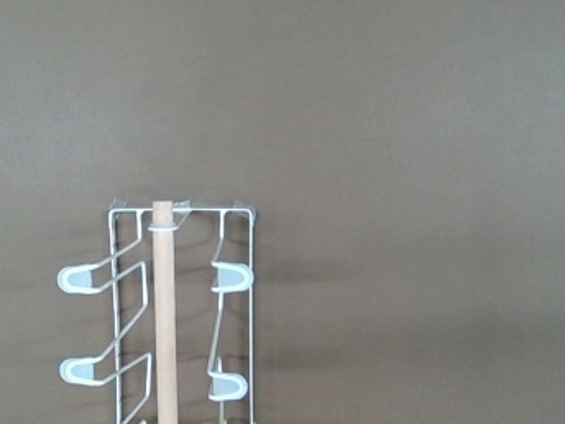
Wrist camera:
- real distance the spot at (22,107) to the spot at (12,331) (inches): 8.3
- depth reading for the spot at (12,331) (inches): 23.1
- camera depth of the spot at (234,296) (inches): 23.6
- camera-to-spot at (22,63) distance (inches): 22.6
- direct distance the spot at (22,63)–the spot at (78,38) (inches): 2.2
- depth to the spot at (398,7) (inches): 23.6
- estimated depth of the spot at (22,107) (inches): 22.7
